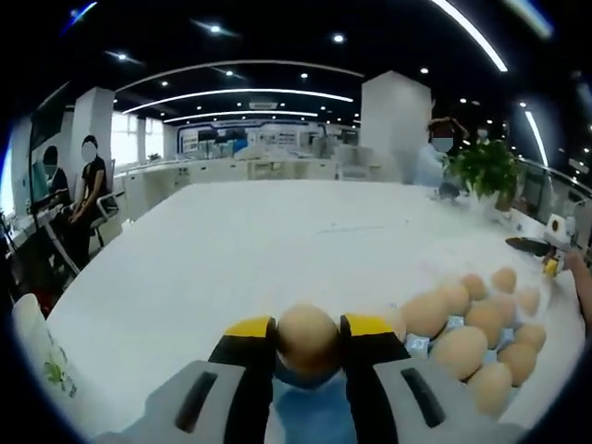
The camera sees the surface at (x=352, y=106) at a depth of 4507 mm.
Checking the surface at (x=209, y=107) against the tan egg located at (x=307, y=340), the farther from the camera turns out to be the surface at (x=209, y=107).
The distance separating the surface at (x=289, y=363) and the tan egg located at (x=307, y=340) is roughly 17 mm.
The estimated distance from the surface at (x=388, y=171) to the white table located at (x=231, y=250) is 3063 mm.
